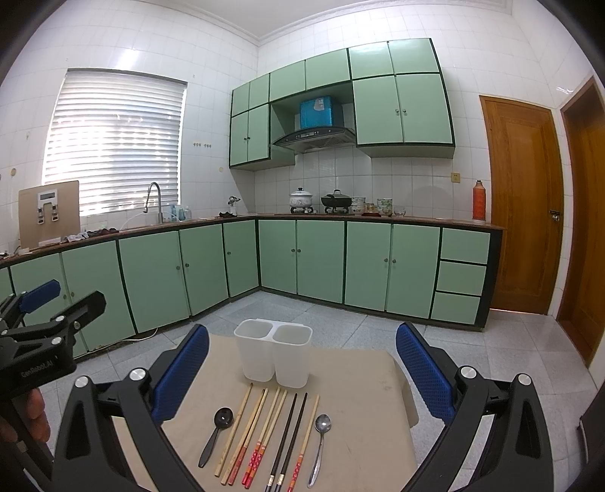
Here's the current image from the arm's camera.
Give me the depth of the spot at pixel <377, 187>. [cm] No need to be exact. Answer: 212 centimetres
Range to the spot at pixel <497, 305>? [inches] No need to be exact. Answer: 63 inches
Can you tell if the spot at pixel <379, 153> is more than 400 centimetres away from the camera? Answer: No
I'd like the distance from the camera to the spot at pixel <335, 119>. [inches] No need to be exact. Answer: 78 inches
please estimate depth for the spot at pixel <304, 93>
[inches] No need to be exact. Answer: 73 inches
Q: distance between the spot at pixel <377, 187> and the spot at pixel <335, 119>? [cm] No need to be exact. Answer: 80 centimetres
